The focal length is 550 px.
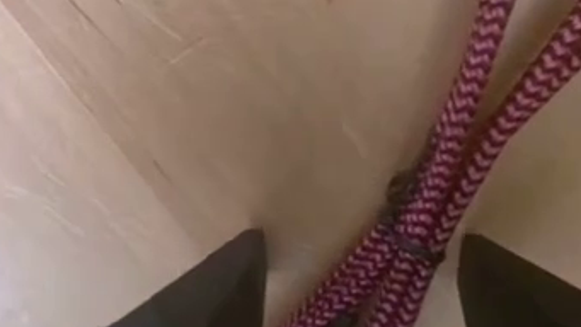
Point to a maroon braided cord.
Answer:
(452, 183)

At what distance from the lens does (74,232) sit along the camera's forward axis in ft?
0.338

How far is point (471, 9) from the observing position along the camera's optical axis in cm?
8.6

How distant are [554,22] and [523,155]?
2.2 centimetres

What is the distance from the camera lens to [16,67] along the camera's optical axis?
94 millimetres

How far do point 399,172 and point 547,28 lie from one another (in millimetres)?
33

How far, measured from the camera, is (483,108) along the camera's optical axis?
90 mm

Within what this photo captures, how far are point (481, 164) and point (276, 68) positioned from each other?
0.121ft

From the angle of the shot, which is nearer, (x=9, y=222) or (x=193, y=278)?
(x=193, y=278)

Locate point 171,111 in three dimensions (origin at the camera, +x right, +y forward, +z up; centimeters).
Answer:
(-2.0, 9.5, 0.9)

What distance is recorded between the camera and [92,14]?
0.090 meters

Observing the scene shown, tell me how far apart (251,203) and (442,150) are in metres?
0.034

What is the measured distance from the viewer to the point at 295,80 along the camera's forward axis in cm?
9.1

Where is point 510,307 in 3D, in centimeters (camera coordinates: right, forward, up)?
(3.0, 7.4, -2.0)

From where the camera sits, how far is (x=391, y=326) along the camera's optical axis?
97mm

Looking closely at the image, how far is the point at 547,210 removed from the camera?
96 millimetres
